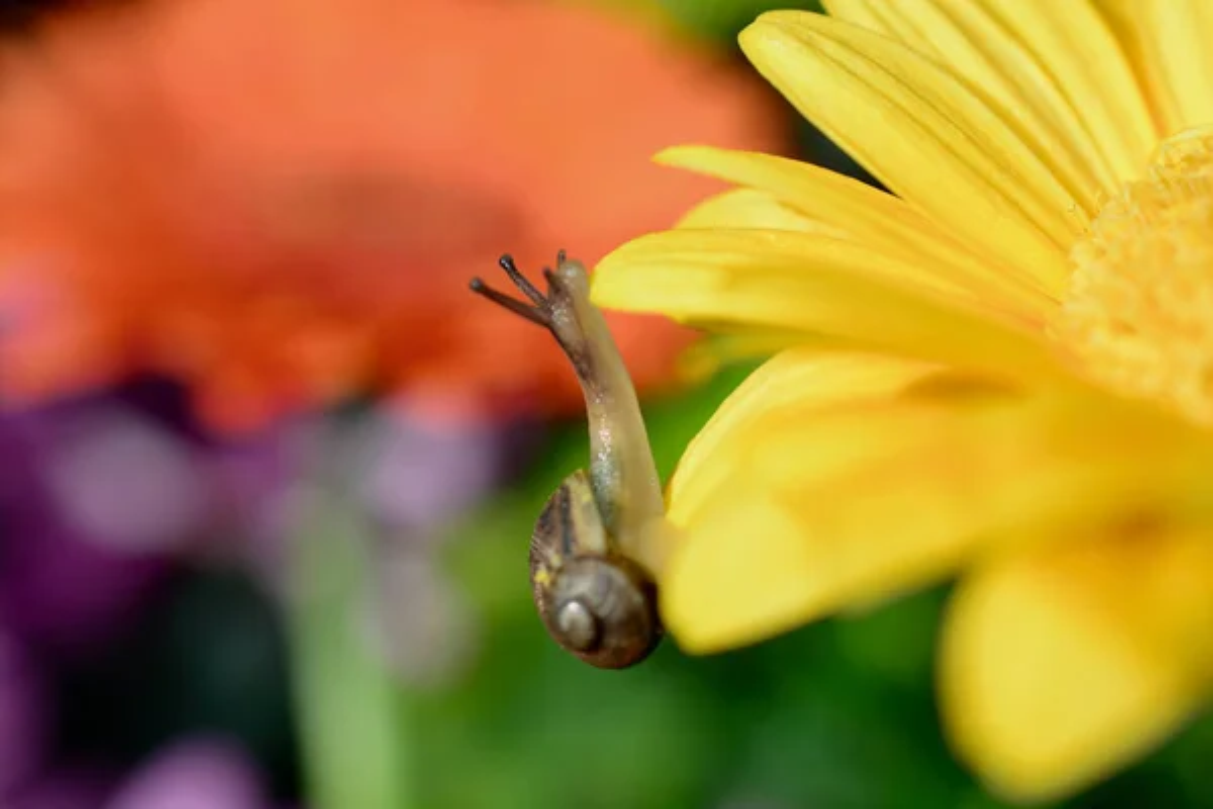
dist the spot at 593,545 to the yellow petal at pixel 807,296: 1.0 inches
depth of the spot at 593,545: 5.1 inches
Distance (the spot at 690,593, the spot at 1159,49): 2.2 inches
